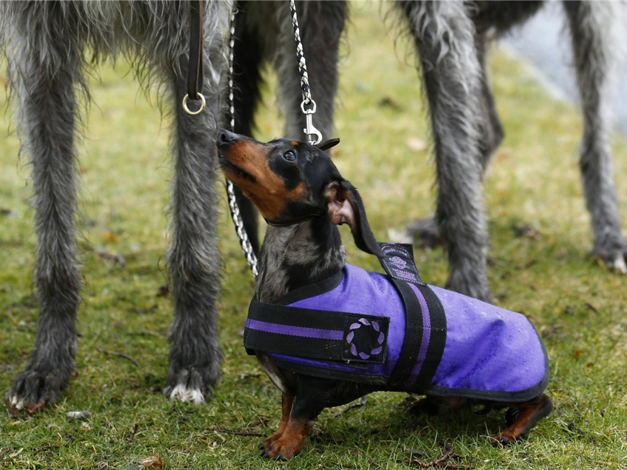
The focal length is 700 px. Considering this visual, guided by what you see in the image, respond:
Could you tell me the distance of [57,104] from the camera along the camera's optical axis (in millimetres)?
3336

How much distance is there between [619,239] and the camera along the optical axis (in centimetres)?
504

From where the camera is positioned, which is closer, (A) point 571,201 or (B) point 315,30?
(B) point 315,30

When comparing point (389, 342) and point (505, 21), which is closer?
point (389, 342)

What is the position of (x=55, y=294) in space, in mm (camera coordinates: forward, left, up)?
(3419, 1245, -290)

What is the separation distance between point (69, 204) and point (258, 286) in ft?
3.99

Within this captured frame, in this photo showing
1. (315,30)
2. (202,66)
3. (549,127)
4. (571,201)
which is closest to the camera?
(202,66)

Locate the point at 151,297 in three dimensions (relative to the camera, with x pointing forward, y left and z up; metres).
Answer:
(4.48, 1.03, -0.40)

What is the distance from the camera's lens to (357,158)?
7.14 m

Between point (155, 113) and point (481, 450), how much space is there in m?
6.72

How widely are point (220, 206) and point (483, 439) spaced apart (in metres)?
1.64

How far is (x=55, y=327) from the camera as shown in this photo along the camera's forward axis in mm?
3413

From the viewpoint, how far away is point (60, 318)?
3.43 metres

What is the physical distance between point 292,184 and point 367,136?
5346 millimetres

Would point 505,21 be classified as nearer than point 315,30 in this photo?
No

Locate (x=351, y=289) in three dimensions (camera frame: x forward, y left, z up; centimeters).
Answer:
(260, -14, -20)

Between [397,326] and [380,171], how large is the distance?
4.38 m

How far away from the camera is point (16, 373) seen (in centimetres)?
347

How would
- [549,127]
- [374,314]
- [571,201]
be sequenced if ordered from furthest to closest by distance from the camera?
[549,127] → [571,201] → [374,314]

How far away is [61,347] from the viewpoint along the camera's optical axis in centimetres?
339

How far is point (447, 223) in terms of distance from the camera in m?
4.17

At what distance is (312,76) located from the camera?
4.09m

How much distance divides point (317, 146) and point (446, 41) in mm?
1713
